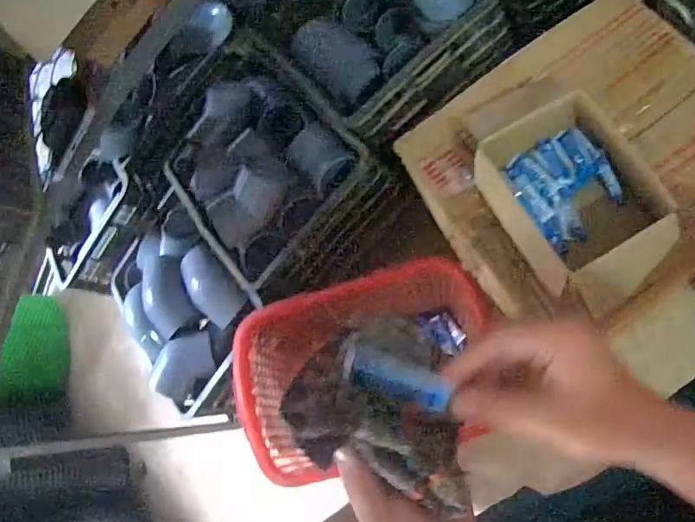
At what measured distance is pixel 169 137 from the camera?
3.776 ft

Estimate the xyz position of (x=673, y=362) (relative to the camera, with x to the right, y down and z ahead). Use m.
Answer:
(0.578, 0.171, 0.809)

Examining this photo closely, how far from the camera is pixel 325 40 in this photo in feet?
3.173

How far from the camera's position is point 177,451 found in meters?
1.350

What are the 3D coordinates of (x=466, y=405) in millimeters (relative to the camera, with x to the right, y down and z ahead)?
(72, 88, 311)

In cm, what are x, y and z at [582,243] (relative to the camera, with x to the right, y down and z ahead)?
(32.4, -3.1, 69.6)

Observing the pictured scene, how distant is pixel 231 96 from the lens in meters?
1.062

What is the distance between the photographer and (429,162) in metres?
0.818

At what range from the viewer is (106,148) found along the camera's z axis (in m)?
1.257

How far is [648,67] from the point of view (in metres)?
0.699

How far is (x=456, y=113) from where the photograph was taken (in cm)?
80.6

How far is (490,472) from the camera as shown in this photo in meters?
0.948
